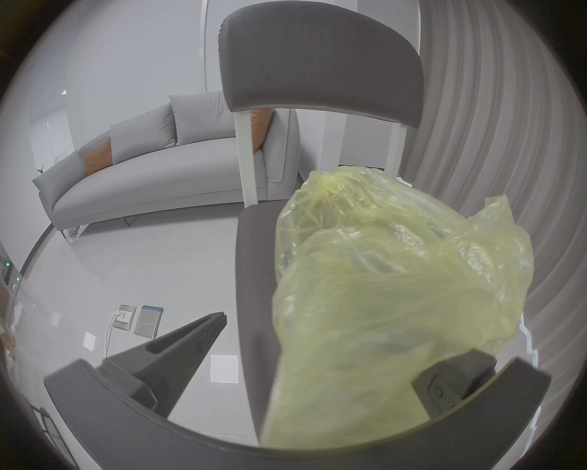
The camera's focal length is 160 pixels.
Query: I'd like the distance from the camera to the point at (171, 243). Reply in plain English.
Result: The point at (171, 243) sits 78.1 cm from the camera.
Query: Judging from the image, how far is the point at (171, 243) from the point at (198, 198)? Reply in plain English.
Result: Taking depth into account, the point at (171, 243) and the point at (198, 198) are 31.3 cm apart.
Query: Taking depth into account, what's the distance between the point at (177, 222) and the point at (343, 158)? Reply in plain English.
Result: Straight-line distance, the point at (177, 222) to the point at (343, 158): 159.7 cm.
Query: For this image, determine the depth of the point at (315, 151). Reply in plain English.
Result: Looking through the camera, the point at (315, 151) is about 88.4 cm away.
